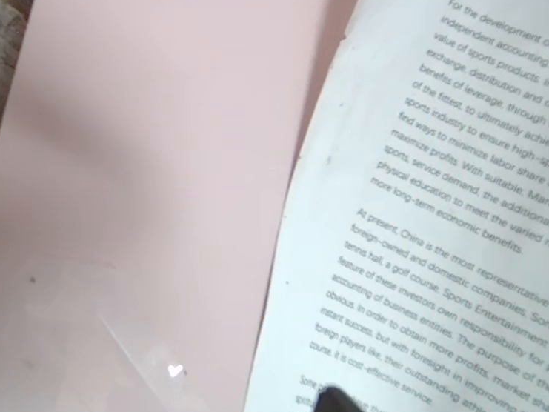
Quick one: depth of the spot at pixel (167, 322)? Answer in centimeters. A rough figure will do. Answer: Roughly 15 cm.
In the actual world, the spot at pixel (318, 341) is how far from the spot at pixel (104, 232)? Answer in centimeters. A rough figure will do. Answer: The distance is about 11 cm.
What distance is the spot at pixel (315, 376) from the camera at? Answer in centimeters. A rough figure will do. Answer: Approximately 21 cm.
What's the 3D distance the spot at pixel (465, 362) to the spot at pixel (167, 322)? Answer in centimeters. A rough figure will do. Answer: Close to 12 cm.
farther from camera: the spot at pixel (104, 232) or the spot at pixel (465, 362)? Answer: The farther one is the spot at pixel (465, 362).
